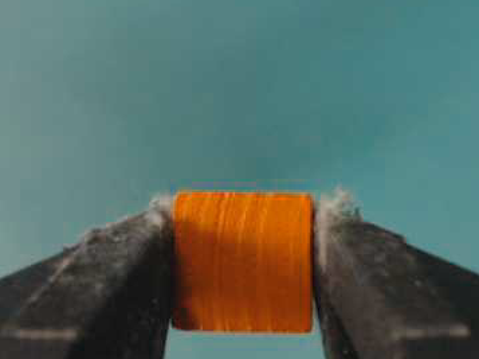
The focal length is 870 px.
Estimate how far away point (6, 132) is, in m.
0.30
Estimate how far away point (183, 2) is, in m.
0.31
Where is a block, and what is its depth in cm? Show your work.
Pixel: (242, 262)
Edges: (242, 192), (242, 332)
Size in pixels = 332 − 192 = 140 px
Actual size ≈ 2.2 cm
Distance = focal length × actual size ÷ size in pixels = 870 × 2.2 ÷ 140 = 13.7 cm
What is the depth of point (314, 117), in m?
0.30
